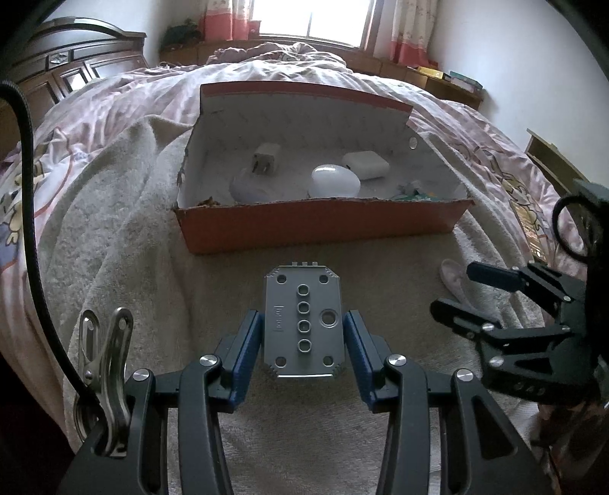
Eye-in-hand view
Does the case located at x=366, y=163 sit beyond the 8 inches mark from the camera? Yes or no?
Yes
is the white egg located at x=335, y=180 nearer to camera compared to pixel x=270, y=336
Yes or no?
No
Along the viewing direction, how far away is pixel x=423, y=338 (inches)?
6.1 inches
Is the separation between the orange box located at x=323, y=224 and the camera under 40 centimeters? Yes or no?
Yes
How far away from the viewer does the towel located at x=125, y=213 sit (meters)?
0.170 meters
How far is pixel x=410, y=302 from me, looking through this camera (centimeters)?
17.4 centimeters
